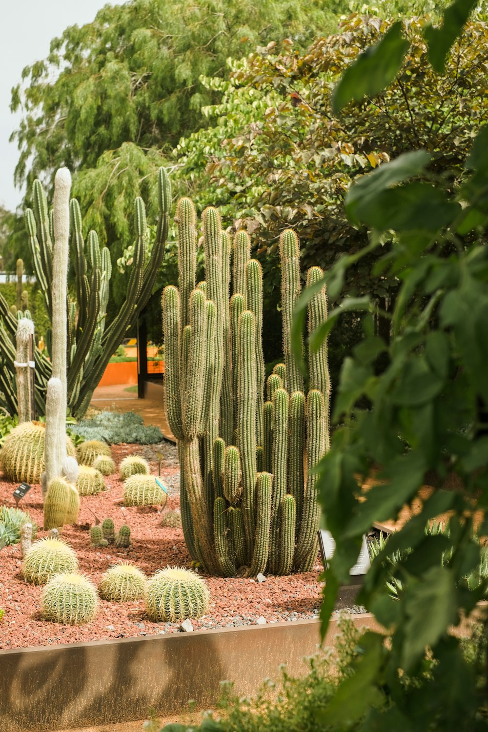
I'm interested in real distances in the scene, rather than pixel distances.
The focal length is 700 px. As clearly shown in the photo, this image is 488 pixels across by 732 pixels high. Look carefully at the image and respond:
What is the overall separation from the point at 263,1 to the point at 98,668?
526 inches

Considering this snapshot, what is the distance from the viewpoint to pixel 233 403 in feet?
13.5

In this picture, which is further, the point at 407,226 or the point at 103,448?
the point at 103,448

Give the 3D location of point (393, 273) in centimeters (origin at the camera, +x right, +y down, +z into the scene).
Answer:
(20, -12, 92)

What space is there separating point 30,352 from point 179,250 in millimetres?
3728

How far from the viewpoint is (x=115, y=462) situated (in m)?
7.98

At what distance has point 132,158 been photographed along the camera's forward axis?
12625 millimetres

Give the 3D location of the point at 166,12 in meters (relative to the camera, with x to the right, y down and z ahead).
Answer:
(-1.52, -6.94, 13.82)

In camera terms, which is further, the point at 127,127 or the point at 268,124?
the point at 127,127

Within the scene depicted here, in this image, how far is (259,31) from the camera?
1350cm

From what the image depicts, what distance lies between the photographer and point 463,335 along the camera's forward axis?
0.61 m

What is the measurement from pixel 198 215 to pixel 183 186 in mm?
1338

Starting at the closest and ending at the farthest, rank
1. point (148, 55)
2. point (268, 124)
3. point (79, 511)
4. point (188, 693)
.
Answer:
point (188, 693) < point (79, 511) < point (268, 124) < point (148, 55)

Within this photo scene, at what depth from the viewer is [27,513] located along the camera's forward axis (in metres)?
5.46

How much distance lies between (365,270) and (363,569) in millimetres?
3757

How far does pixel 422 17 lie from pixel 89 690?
633cm

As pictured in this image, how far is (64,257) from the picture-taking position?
5871mm

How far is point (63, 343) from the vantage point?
5770mm

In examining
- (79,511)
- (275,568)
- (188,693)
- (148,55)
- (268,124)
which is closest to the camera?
(188,693)

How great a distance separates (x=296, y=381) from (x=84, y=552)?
5.92 ft

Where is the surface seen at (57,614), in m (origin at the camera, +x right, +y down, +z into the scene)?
(-0.92, 1.22, 3.46)

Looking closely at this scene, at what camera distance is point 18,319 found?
9188mm

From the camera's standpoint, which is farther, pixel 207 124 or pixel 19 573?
pixel 207 124
